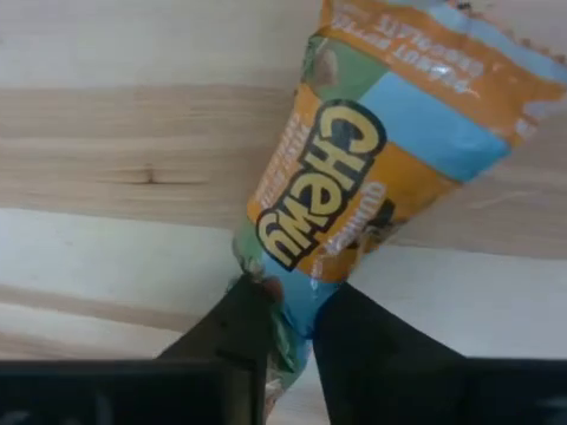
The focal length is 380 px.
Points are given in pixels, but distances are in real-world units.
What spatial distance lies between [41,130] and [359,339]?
88 millimetres

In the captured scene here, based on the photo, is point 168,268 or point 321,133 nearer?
point 321,133

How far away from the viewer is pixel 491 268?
9.5 centimetres

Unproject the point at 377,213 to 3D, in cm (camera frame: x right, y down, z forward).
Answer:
(1.7, 0.0, 7.1)

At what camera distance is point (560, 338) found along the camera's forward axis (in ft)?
0.34

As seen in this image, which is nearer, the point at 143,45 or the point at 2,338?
the point at 143,45

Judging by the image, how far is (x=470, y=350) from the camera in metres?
0.11

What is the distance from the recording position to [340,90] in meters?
0.07

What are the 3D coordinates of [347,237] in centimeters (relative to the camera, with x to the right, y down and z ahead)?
(1.2, 0.5, 7.4)

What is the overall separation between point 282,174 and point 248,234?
0.057ft

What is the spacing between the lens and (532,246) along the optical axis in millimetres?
91

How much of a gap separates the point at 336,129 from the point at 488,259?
54mm

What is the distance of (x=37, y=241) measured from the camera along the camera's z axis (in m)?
0.11

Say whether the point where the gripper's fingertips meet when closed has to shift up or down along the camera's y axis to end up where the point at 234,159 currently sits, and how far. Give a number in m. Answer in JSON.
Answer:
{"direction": "up", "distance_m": 0.031}

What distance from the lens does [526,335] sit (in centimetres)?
10.4

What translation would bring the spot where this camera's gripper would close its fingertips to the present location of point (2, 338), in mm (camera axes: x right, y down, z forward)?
(-105, 28, 22)

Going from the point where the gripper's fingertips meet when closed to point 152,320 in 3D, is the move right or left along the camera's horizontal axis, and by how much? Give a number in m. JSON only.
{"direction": "left", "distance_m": 0.042}

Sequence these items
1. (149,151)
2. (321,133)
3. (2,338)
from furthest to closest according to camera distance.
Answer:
(2,338)
(149,151)
(321,133)

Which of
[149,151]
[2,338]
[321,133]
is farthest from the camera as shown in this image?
[2,338]

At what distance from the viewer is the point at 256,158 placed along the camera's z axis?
8.8 cm

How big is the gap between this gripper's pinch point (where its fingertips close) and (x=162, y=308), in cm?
3.9

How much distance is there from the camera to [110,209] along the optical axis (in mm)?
99

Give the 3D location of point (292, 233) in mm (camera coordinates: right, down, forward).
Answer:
(2, 4, 77)

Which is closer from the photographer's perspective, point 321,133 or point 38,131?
point 321,133

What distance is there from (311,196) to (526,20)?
48 mm

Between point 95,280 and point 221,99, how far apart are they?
0.230 ft

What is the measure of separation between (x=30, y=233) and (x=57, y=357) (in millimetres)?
55
